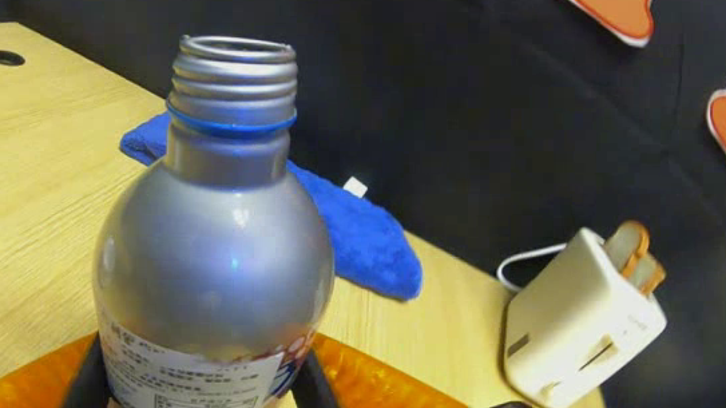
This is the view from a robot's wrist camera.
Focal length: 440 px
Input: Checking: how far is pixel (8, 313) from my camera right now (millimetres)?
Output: 166
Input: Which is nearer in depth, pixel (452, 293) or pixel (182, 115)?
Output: pixel (182, 115)
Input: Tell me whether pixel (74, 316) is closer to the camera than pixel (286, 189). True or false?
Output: false
